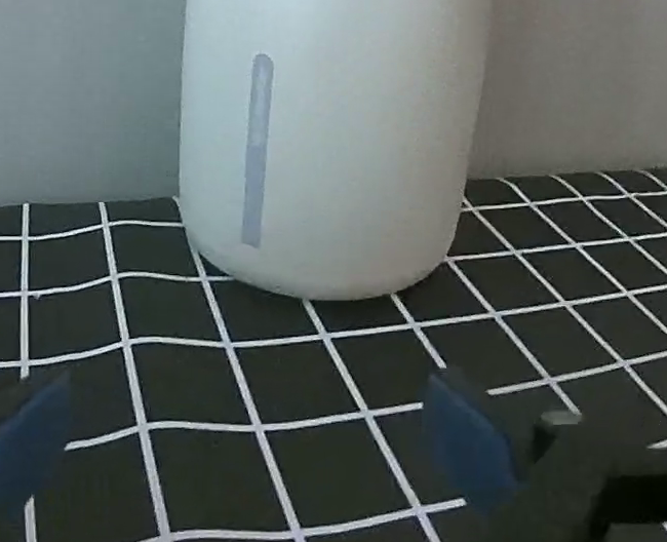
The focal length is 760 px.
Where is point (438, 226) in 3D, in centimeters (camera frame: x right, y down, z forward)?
(4.5, -1.9, 32.5)

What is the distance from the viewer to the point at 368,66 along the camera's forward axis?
0.883 ft

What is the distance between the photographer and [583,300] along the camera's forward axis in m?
0.345

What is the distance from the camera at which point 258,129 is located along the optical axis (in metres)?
0.281

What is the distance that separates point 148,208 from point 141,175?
3.1 centimetres

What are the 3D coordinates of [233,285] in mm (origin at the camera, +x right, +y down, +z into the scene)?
(-42, 6, 322)

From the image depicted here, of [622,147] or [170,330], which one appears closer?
[170,330]

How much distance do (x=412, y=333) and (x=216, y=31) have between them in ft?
0.466

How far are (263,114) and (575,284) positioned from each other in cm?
17.5

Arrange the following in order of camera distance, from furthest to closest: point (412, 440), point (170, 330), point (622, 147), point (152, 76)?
1. point (622, 147)
2. point (152, 76)
3. point (170, 330)
4. point (412, 440)

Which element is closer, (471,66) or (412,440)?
(412,440)

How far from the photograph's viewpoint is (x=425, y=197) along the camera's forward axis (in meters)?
0.310

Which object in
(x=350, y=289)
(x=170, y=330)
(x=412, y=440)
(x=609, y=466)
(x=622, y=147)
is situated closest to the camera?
(x=609, y=466)

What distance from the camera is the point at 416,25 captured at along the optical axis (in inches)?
10.51

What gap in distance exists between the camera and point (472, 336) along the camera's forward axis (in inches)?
12.24

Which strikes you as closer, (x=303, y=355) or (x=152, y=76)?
(x=303, y=355)

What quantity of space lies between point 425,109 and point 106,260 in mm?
151

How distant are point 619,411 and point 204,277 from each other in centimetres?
18.0

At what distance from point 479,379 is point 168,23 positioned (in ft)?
0.748

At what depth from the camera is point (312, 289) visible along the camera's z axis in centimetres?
31.2

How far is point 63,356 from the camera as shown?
26.7cm

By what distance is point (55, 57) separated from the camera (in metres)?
0.353

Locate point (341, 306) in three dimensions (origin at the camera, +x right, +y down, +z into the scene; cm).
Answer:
(0.3, 1.5, 32.0)
